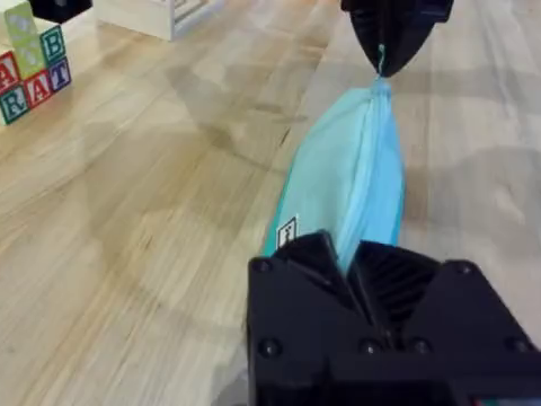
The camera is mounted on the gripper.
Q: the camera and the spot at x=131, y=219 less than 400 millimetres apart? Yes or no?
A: Yes
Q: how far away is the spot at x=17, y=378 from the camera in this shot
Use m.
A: Approx. 0.207 metres
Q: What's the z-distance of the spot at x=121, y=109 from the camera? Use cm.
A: Approx. 38.7 centimetres
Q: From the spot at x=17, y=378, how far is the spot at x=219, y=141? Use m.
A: Approx. 0.241 metres
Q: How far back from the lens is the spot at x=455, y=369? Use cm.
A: Approx. 9.0 centimetres
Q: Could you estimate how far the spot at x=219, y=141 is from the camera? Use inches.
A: Approx. 14.8 inches
